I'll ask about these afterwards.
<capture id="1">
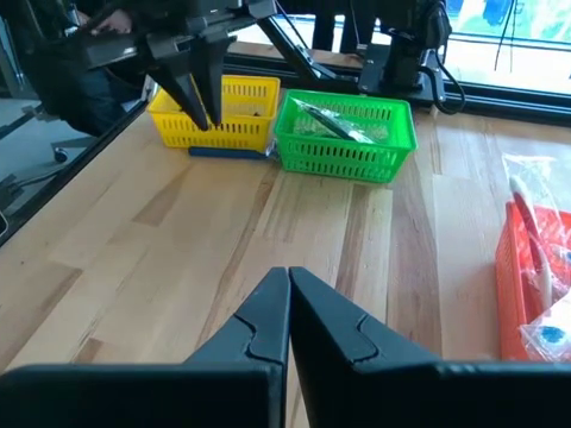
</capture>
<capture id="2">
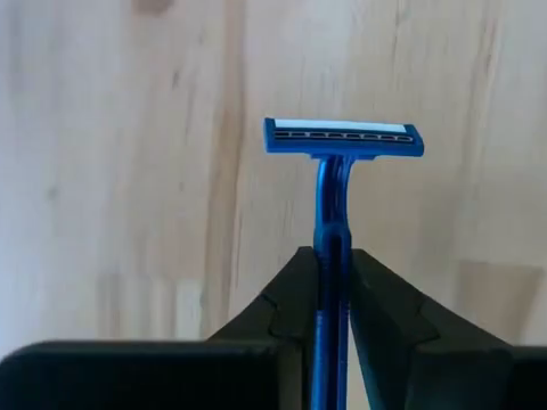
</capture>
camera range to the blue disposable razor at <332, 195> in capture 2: 9.6 cm
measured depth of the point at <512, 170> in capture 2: 12.4 cm
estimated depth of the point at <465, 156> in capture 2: 12.5 cm
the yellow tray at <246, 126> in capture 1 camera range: 45.3 cm
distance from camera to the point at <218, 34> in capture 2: 12.6 cm
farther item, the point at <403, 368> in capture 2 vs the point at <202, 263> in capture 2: the point at <202, 263> in capture 2
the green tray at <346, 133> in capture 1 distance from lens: 43.2 cm
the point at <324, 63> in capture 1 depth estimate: 70.1 cm
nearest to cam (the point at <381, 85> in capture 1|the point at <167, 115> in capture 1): the point at <167, 115> in capture 1
